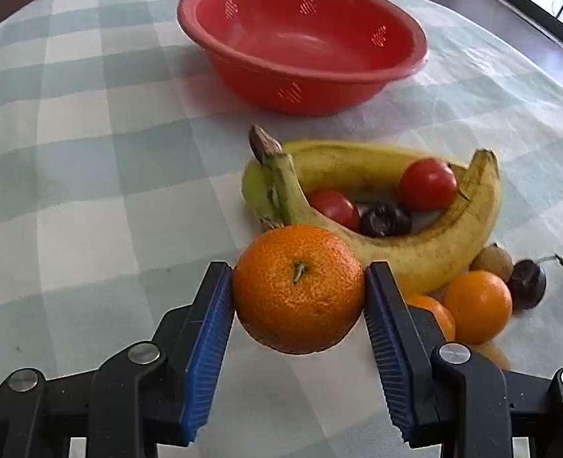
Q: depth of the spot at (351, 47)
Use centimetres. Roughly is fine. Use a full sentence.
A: The spot at (351, 47) sits 37 cm from the camera.
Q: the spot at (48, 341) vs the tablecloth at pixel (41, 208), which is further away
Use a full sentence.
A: Of the spot at (48, 341) and the tablecloth at pixel (41, 208), the one with the larger depth is the tablecloth at pixel (41, 208).
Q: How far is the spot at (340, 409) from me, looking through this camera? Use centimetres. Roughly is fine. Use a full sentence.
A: The z-distance from the camera to the spot at (340, 409) is 20 cm.
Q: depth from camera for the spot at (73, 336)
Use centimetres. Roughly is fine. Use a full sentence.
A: Looking through the camera, the spot at (73, 336) is about 20 cm away.
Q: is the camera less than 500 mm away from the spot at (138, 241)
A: yes
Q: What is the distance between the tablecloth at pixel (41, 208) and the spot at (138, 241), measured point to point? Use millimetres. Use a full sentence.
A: A straight line from the tablecloth at pixel (41, 208) to the spot at (138, 241) would be 75 mm long.
